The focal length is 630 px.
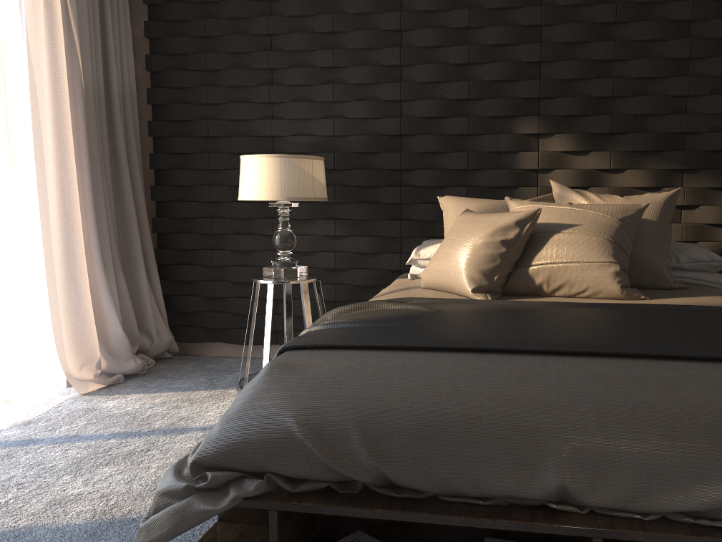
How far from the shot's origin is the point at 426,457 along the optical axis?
1.55 meters

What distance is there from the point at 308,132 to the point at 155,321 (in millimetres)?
1478

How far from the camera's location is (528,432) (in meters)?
1.50

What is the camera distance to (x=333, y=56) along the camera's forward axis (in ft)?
12.2

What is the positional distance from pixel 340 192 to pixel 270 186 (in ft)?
2.33

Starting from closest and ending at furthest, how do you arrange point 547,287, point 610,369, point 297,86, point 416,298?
1. point 610,369
2. point 416,298
3. point 547,287
4. point 297,86

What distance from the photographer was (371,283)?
3.81 m

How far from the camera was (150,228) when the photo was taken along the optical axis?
425cm

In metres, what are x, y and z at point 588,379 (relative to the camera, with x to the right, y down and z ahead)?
(0.58, 0.28, 1.57)

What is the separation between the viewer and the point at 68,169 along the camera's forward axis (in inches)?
132

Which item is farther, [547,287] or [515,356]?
[547,287]

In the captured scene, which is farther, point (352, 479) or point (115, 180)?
point (115, 180)

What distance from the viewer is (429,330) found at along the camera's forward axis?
1933mm

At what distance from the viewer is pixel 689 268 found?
2926 millimetres

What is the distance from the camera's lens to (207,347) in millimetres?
4241

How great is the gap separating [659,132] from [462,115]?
3.62ft

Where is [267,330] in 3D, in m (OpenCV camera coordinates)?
(-0.47, 0.30, 3.28)

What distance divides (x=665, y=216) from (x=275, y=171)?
188 cm

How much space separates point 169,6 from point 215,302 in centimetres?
182

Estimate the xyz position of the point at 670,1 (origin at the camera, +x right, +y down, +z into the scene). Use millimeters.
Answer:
(1662, -1456, 3221)

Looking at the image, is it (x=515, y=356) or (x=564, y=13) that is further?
(x=564, y=13)

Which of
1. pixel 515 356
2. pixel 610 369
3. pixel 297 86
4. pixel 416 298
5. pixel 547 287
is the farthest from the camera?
pixel 297 86

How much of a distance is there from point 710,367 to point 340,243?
2568 millimetres
